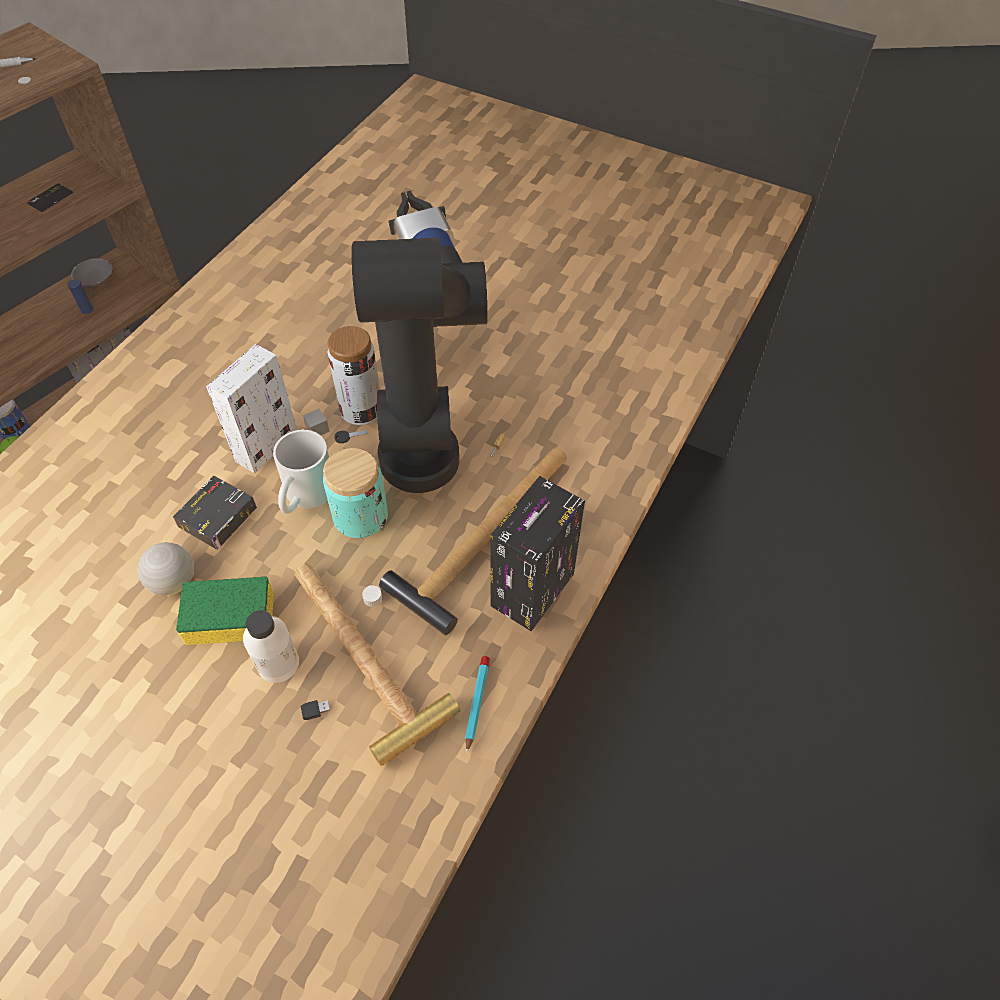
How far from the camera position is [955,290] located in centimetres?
265.0

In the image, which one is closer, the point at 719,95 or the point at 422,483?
the point at 422,483

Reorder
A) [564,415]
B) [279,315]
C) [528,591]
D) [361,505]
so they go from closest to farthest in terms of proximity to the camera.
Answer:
[528,591], [361,505], [564,415], [279,315]

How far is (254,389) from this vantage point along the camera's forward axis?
1172 mm

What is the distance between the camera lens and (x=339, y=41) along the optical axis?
325.5cm

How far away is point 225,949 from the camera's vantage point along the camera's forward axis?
0.92 m

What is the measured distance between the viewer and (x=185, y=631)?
1.08 metres

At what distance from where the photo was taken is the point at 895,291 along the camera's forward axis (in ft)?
8.68

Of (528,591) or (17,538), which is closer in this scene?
(528,591)

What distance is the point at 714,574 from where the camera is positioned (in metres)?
2.08

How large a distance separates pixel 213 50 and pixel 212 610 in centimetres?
287.7

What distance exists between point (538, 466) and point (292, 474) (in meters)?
0.34

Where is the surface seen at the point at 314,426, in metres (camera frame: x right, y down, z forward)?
(-0.268, -0.106, 1.283)

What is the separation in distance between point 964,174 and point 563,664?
271.1 centimetres

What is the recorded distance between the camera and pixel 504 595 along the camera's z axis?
1.10 m

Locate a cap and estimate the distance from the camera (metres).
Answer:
(372, 596), 1.137 metres

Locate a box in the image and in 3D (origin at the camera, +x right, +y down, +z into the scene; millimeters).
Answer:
(534,552), at (38, 59, 992)

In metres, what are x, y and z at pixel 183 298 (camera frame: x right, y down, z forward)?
(-0.523, -0.333, 1.469)

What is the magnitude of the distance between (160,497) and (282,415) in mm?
203
